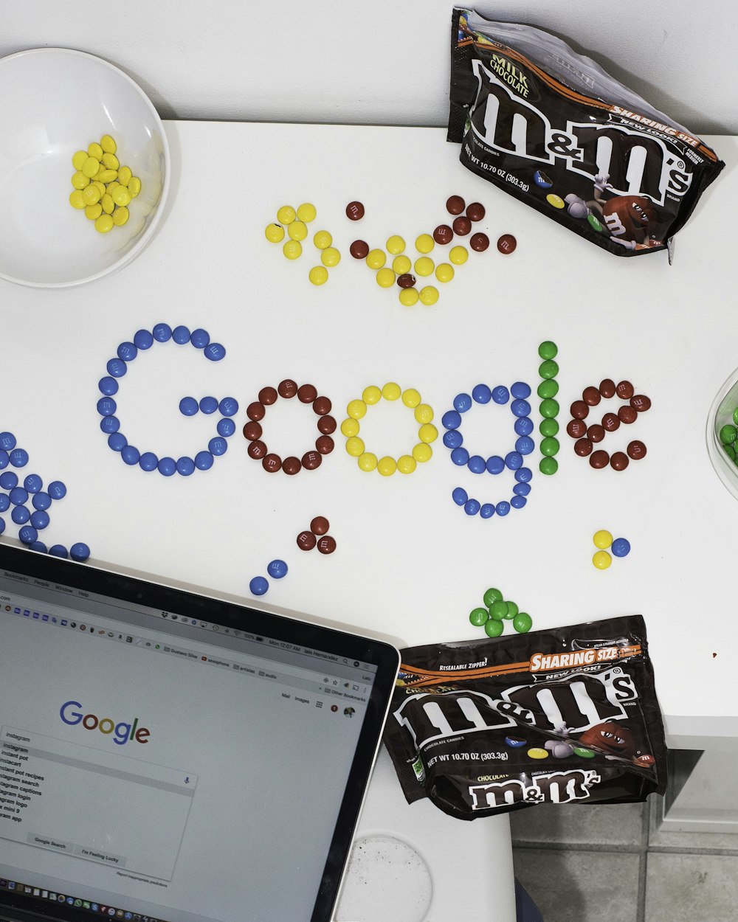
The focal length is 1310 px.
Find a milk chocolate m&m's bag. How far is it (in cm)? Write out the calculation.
Location: (528, 720)
Opposite edges: (384, 734), (659, 709)
Apparent size = sqrt((659 - 384)^2 + (734 - 709)^2) = 276 px
Real size ≈ 18.5 cm
Distance = focal length * real size / apparent size = 1310 * 18.5 / 276 = 87.8 cm
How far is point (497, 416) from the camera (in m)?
0.93
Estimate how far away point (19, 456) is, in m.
0.93
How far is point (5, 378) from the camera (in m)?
0.94
